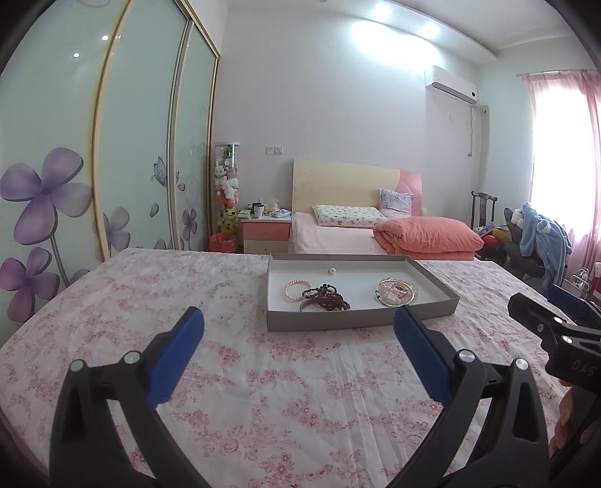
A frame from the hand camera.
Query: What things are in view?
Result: Bed, pillows, quilt, nightstand, wardrobe, tray, bracelets, air conditioner, curtain, gripper
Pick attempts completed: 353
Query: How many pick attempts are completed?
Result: 353 pick attempts are completed.
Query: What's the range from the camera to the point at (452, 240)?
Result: Approximately 1256 millimetres.
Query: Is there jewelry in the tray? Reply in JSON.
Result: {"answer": "yes"}
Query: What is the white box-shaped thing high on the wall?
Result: It is an air conditioner.
